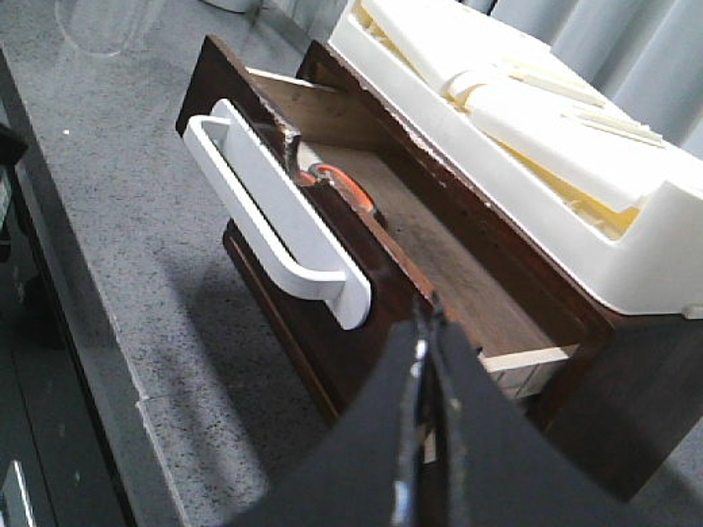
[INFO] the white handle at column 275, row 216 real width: 40 millimetres
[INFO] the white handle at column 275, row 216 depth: 380 millimetres
